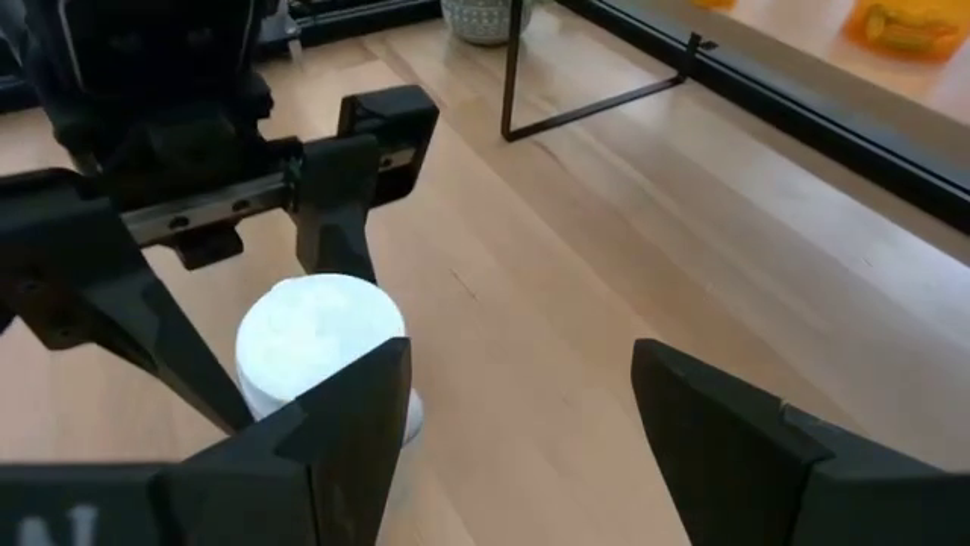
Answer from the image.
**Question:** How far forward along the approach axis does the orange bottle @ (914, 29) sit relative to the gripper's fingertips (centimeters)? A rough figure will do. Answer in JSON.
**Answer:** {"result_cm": 10}

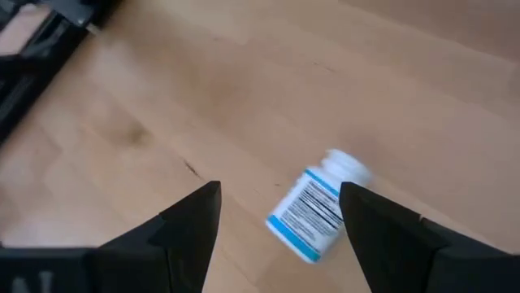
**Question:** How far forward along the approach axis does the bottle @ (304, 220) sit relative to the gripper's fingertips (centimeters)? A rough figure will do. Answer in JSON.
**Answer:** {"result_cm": 8}

